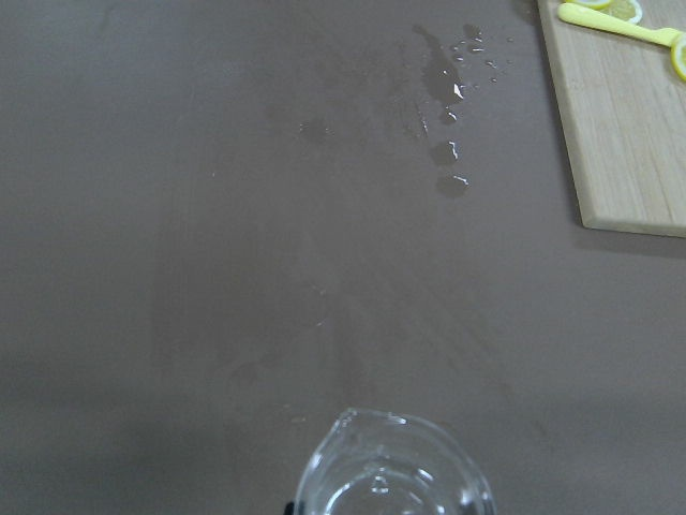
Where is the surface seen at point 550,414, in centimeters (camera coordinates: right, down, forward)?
(13.4, 10.3, 32.2)

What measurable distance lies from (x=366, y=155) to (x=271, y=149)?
0.077m

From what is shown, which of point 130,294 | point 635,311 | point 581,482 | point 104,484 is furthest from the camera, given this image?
point 635,311

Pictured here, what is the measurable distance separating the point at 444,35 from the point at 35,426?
0.466 metres

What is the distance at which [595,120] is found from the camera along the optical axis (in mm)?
428

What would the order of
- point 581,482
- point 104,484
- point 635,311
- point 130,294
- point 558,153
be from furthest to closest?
point 558,153, point 635,311, point 130,294, point 581,482, point 104,484

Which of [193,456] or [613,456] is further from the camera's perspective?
[613,456]

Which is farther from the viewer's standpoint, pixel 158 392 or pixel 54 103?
pixel 54 103

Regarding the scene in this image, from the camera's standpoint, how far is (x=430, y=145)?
42.0cm

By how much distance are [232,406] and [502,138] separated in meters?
0.309

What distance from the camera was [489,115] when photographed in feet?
1.452

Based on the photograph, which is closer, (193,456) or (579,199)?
(193,456)

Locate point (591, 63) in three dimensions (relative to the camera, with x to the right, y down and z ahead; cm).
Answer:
(23.1, -18.0, 46.3)

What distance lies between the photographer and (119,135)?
39.4cm

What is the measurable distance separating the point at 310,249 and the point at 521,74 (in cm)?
27.8

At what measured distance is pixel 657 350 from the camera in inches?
13.77

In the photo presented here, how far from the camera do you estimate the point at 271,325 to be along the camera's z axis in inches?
13.09

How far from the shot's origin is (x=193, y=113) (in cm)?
41.2

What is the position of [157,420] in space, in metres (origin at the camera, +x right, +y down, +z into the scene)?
(-0.113, 0.099, 0.298)

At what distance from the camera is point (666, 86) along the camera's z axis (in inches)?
18.00

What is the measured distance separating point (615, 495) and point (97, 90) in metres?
0.482

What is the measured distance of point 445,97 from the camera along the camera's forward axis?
44.8cm

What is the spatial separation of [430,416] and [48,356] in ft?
0.796
